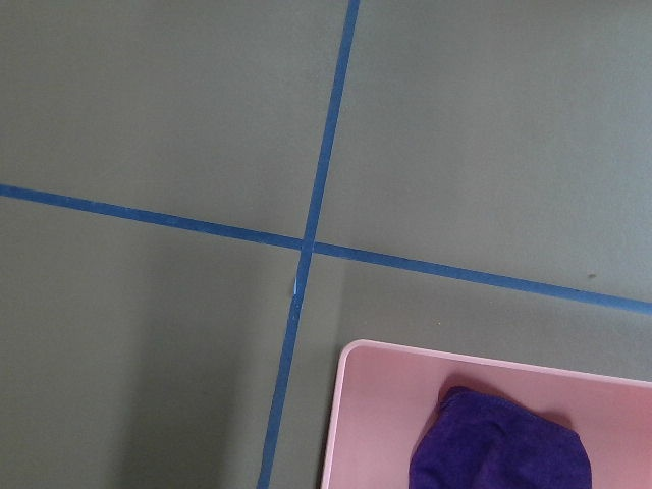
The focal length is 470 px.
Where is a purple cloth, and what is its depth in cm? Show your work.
Position in the image: (485, 442)
Edges: (424, 438), (579, 438)
Size in the image = 579 - 424 = 155 px
True size ≈ 13.0 cm
Distance = focal length · true size / size in the image = 470 · 13.0 / 155 = 39.4 cm
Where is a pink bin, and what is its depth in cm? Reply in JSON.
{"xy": [390, 386], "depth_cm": 40.5}
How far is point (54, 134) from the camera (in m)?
0.418
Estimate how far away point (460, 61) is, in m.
0.448
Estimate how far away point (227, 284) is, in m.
0.410
